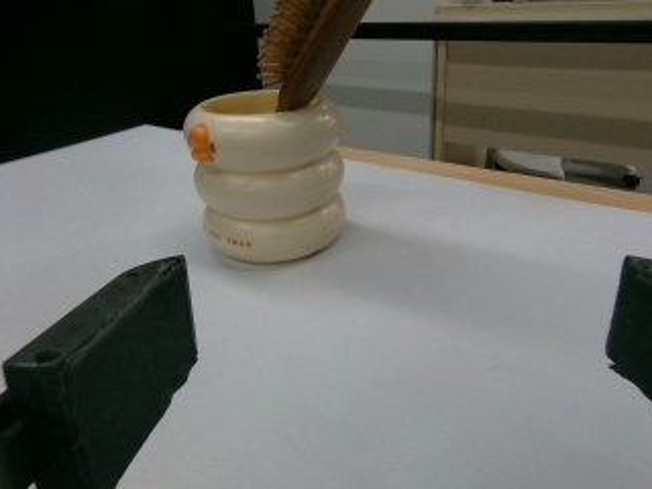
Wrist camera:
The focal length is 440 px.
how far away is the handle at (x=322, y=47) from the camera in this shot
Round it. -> Around 24 centimetres
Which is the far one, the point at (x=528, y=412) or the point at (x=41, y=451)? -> The point at (x=528, y=412)
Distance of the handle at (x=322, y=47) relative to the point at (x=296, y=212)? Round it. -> Around 10 centimetres
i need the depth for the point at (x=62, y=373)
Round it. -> Around 6 centimetres
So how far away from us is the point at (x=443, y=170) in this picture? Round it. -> Around 49 centimetres
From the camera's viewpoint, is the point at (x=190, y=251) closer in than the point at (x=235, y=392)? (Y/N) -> N
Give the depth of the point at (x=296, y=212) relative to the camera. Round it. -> Around 29 centimetres
